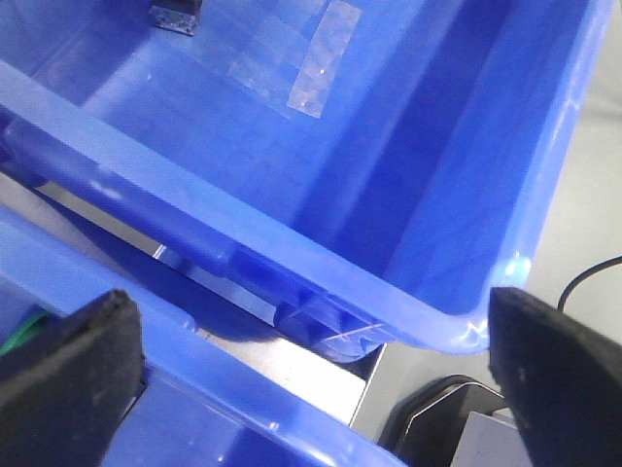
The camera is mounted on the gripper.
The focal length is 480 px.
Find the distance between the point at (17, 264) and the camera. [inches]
6.3 in

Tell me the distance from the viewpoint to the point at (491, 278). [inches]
7.8 in

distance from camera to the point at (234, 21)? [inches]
16.0 in

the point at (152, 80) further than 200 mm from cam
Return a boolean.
True

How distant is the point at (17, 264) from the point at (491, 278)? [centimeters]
17.6 cm

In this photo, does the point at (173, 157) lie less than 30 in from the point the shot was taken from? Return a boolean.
True

